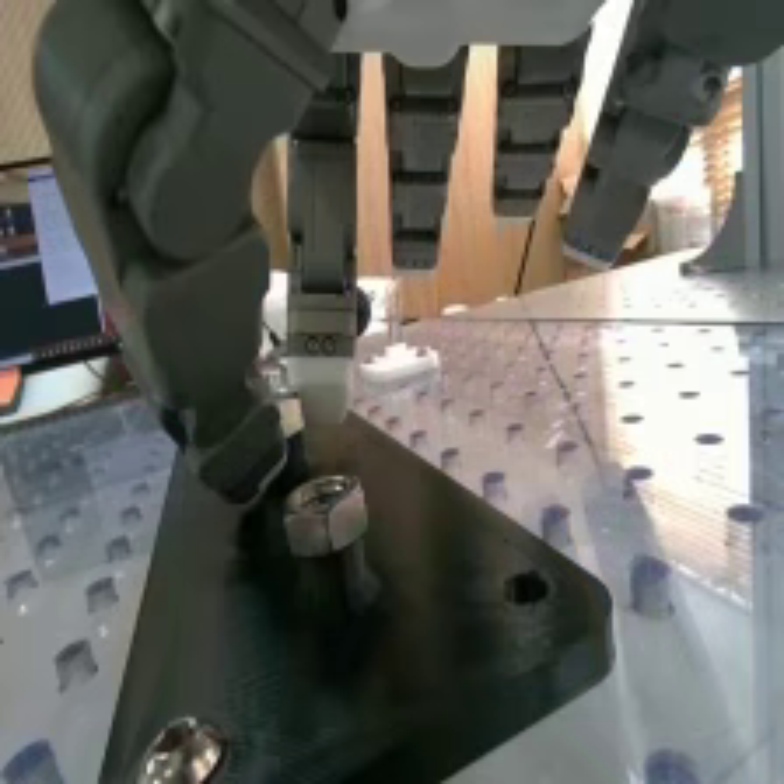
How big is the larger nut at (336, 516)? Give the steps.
Physical size ≈ 1.3 cm
Edge pixels: (285, 516), (365, 516)
Size in the image = 365 - 285 = 80 px
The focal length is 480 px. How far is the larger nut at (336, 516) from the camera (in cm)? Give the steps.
Distance = focal length * physical size / size in the image = 480 * 1.3 / 80 = 7.8 cm
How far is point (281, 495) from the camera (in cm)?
12.3
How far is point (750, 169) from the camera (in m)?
0.371
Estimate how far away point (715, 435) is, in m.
0.123
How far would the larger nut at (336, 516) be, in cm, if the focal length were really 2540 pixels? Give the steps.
Distance = focal length * physical size / size in the image = 2540 * 1.3 / 80 = 41.3 cm
